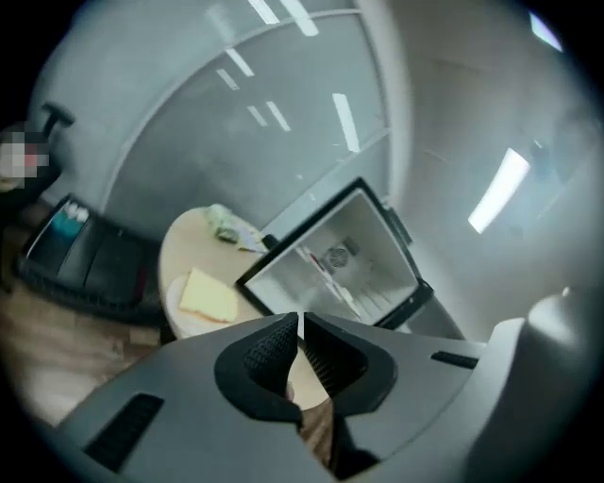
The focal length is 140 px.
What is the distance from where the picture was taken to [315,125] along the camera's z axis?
854 mm

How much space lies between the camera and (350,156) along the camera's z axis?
117.0 cm

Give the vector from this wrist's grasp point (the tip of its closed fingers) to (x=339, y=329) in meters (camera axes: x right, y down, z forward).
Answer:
(0.016, 0.000, -0.032)

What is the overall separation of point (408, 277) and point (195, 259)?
0.668 metres

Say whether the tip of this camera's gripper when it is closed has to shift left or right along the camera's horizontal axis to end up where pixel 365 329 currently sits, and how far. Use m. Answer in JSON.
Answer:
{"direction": "right", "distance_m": 0.032}

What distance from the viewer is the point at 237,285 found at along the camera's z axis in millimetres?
420

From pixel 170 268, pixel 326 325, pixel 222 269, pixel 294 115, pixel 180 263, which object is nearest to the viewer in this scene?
pixel 326 325

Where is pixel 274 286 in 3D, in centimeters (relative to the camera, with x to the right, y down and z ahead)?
(-9.5, 15.9, 50.8)

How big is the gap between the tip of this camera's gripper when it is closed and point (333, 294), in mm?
367

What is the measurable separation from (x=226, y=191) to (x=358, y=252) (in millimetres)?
897

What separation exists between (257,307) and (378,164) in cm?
185.4

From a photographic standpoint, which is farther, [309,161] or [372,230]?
[309,161]

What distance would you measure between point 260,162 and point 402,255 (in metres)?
0.954

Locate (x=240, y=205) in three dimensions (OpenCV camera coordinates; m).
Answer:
(-0.446, -0.285, 1.003)

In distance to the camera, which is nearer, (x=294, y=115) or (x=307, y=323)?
(x=307, y=323)

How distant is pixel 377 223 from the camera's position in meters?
0.387

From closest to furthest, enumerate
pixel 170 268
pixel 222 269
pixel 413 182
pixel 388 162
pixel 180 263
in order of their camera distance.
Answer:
pixel 170 268, pixel 180 263, pixel 222 269, pixel 388 162, pixel 413 182

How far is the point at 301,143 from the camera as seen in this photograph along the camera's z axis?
908 mm

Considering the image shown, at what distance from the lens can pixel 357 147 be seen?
114.0cm

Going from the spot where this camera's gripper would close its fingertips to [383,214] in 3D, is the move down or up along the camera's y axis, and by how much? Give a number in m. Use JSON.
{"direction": "up", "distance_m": 0.132}

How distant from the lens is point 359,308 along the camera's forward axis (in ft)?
1.649

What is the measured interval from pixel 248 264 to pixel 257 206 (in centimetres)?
64.8

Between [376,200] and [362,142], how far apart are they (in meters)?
1.217

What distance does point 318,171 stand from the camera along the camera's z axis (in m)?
1.130

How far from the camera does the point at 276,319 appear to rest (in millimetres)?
94

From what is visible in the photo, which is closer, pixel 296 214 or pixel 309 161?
pixel 309 161

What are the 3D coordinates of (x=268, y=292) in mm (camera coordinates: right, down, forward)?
(-102, 163, 446)
